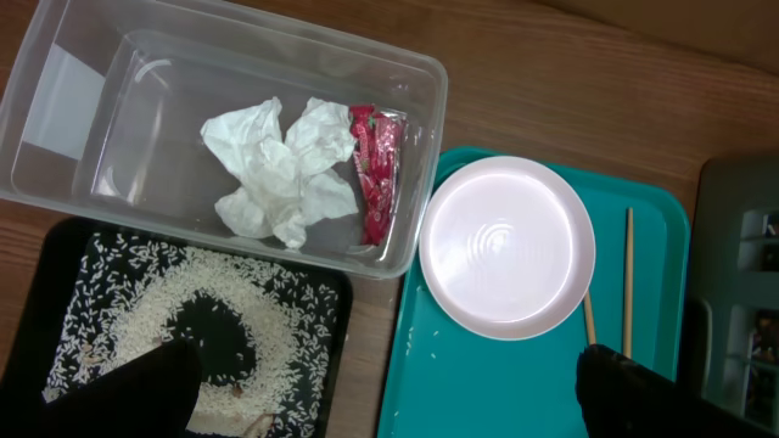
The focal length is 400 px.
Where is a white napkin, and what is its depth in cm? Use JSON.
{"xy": [290, 195], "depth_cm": 36.1}
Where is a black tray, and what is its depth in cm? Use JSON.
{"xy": [31, 359], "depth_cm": 35.1}
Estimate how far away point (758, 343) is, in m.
0.364
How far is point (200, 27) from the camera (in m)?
0.348
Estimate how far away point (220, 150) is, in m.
0.373
